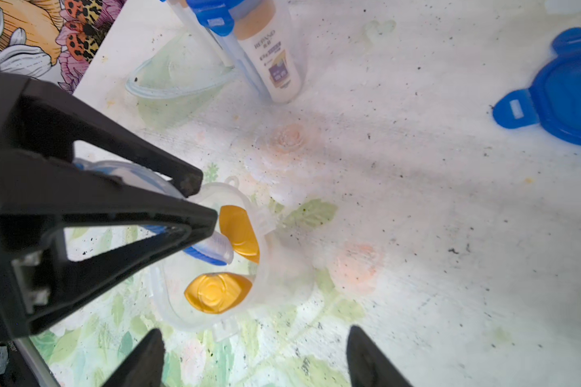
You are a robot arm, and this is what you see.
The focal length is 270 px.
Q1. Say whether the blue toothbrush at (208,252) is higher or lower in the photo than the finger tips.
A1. Higher

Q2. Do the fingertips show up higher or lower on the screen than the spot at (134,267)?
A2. Lower

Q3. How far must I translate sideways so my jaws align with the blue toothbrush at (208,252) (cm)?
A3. Left by 2.6 centimeters

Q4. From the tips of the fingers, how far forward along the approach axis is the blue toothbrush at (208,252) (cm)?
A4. 5.7 centimeters

